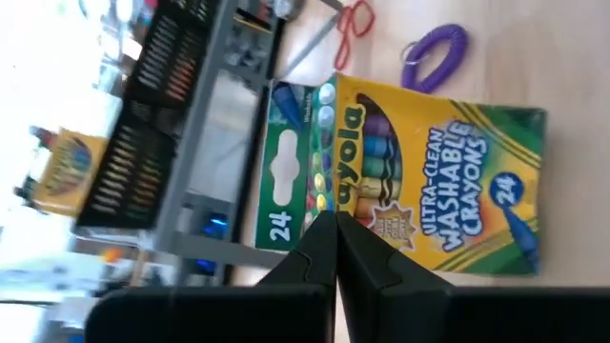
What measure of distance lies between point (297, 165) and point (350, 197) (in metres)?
0.03

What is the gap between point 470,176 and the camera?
0.12 meters

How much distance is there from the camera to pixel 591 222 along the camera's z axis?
4.70 inches

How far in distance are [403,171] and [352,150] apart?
0.89 inches

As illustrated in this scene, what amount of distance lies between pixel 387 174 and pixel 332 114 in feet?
0.10

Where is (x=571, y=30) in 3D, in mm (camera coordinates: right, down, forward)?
(125, -68, 145)

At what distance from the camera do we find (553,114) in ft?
0.46

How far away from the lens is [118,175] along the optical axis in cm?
25.5

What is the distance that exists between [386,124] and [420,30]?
167 mm

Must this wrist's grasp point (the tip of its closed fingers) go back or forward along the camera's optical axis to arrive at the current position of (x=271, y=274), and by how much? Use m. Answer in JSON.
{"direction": "back", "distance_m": 0.045}

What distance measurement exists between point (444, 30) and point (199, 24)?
24.0cm

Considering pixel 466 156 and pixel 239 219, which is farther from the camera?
pixel 239 219

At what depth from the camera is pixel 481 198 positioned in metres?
0.12

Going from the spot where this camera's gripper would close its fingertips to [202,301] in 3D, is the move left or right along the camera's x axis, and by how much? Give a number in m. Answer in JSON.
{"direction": "left", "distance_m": 0.022}

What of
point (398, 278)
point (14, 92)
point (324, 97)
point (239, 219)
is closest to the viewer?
point (398, 278)

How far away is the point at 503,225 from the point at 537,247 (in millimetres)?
17

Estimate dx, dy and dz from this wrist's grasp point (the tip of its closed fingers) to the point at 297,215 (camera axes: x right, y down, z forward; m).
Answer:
(-0.014, -0.002, 0.015)

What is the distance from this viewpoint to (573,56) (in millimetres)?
141

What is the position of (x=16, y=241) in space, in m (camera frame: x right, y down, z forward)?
(-2.109, 0.488, 2.216)

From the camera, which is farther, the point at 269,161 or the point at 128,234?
the point at 128,234

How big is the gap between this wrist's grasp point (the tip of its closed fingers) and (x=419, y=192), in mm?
36

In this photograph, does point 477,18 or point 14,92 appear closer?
point 477,18

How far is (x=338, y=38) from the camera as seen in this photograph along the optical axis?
0.36 metres

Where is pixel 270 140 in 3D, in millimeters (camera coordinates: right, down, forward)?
(-15, -13, 123)

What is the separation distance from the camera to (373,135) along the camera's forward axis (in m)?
0.11

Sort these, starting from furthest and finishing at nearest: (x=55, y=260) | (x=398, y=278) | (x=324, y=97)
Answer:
(x=55, y=260) → (x=324, y=97) → (x=398, y=278)

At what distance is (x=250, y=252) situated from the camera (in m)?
0.26
